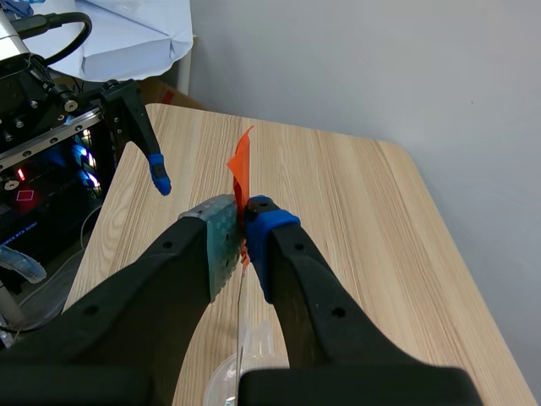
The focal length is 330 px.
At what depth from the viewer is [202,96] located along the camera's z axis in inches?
40.85

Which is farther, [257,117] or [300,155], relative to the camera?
[257,117]

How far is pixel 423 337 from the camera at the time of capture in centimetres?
45.6

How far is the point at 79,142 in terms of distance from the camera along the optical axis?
3.556 feet

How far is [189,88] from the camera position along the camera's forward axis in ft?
3.418

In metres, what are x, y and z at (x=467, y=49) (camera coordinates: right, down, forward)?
(0.362, -0.287, 0.617)

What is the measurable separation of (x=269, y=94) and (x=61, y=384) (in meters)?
0.909

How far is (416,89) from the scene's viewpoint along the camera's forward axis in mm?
699

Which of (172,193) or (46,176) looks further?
(46,176)

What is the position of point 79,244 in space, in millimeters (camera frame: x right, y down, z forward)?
(-733, 161, 1227)

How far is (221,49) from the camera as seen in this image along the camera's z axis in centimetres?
89.7

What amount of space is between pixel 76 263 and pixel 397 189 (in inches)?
43.78

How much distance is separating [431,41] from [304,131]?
30.1 centimetres

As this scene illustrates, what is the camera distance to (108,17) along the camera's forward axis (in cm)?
72.9

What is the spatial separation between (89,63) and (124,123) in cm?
48.0

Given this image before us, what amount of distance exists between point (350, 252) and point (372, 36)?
0.463m

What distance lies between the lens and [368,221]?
0.585 meters

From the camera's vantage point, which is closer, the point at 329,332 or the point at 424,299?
the point at 329,332

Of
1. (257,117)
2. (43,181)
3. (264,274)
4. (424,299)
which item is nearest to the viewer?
(264,274)

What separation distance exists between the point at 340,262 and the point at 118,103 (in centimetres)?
38.0

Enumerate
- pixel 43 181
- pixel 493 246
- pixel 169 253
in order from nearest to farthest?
pixel 169 253
pixel 493 246
pixel 43 181

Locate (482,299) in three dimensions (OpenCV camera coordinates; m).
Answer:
(0.332, 0.158, 0.524)

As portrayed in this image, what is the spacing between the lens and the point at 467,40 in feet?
1.996
